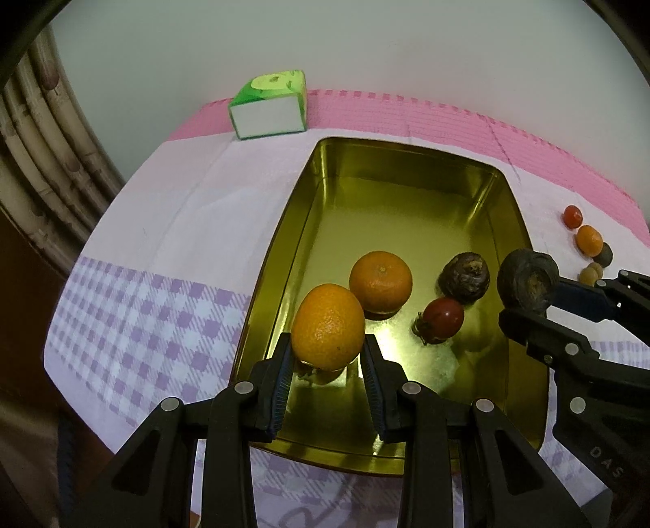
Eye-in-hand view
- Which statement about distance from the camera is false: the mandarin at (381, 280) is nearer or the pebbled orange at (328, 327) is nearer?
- The mandarin is nearer.
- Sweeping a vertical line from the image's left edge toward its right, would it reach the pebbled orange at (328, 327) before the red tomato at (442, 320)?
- Yes.
